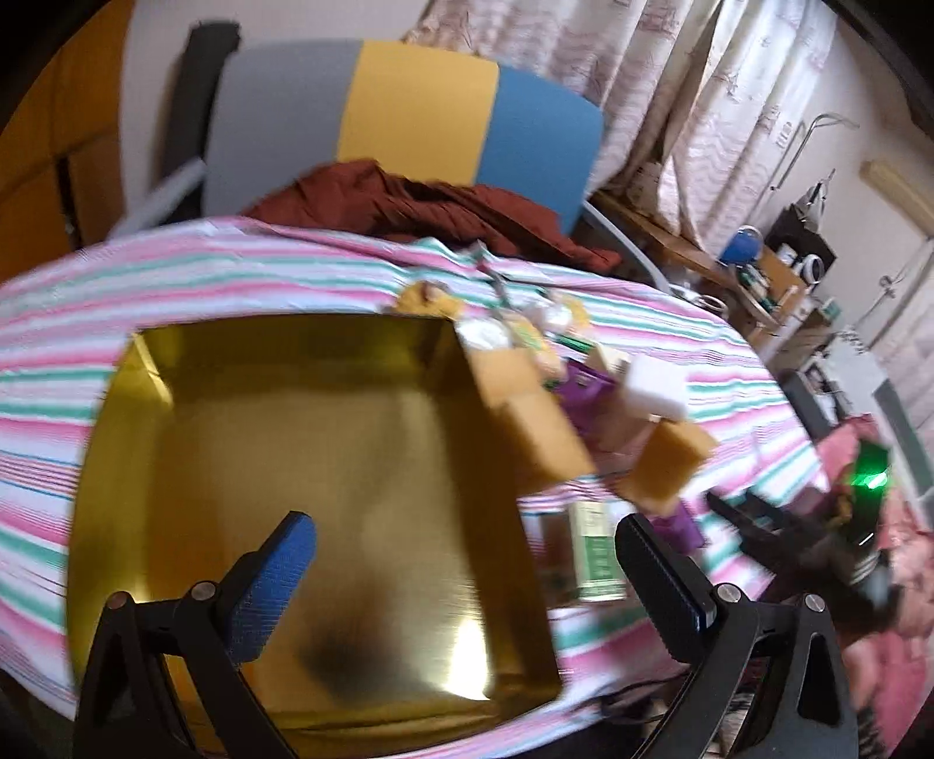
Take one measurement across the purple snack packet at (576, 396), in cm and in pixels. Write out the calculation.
True size ~ 4.3 cm
Edges: (557, 385), (600, 409)
Apparent size = sqrt((600 - 557)**2 + (409 - 385)**2) = 49 px
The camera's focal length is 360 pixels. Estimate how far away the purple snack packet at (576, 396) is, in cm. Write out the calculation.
Distance from the camera = focal length * true size / apparent size = 360 * 4.3 / 49 = 31.6 cm
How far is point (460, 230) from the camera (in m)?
0.55
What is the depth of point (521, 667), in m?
0.17
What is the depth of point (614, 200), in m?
1.12
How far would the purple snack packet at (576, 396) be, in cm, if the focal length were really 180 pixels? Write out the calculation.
Distance from the camera = focal length * true size / apparent size = 180 * 4.3 / 49 = 15.8 cm
